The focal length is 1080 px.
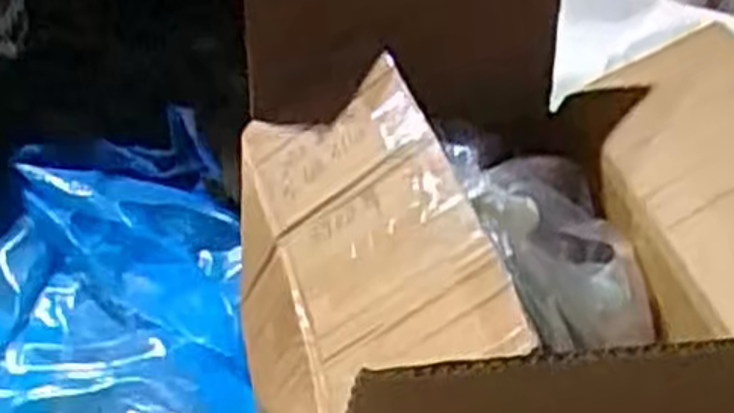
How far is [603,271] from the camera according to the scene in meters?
0.76

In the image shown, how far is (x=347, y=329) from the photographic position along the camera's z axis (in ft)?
2.15

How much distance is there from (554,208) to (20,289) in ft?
1.68

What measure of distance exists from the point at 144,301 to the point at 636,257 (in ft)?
1.43

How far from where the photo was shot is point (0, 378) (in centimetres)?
87.4

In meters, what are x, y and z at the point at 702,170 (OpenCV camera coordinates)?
(0.229, -0.023, 0.787)

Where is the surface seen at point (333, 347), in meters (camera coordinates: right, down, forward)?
(-0.021, 0.085, 0.650)

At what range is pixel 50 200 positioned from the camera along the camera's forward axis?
1034mm

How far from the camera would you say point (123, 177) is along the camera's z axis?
1089 mm

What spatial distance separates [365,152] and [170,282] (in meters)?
0.30

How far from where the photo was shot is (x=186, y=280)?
3.246ft

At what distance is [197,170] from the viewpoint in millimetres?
1098

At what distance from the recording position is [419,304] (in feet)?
2.09

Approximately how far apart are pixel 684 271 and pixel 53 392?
0.50m

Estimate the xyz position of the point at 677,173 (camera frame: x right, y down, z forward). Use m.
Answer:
(0.215, -0.022, 0.797)

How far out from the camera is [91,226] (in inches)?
40.33
